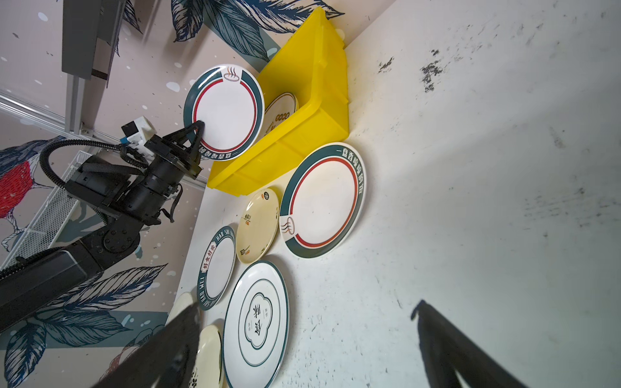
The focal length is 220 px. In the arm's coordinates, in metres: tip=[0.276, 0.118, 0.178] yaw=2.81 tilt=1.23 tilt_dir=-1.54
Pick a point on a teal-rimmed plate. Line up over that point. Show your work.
Teal-rimmed plate: pixel (322, 202)
Where the gripper would land: (442, 332)
Error right in the image ~ -0.123 m
Error up in the image ~ 0.175 m
Image right, in the arm's axes = (cos(yaw), sin(yaw)) = (cos(2.81), sin(2.81)) = (-0.946, 0.326)
Image up, in the arm's axes = (-sin(yaw), cos(yaw)) = (-0.326, -0.946)
Move = error right * image right + error up * image up = -0.123 * (-0.946, 0.326) + 0.175 * (-0.326, -0.946) = (0.059, -0.206) m
Goal = tip + move = (0.276, 0.118) + (0.059, -0.206) = (0.335, -0.088) m
Length of the move = sqrt(0.059**2 + (-0.206)**2) = 0.214 m
Already lined up (within 0.02 m)? 0.214 >= 0.02, so no
